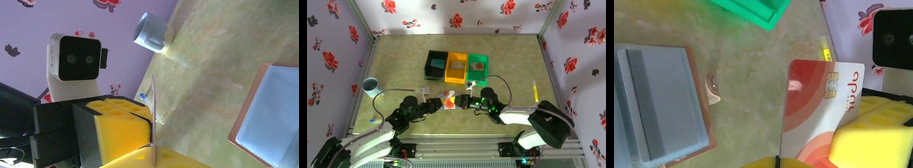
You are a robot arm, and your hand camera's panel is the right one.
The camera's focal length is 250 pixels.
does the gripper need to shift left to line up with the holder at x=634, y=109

Yep.

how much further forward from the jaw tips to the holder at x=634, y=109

Approx. 7.8 cm.

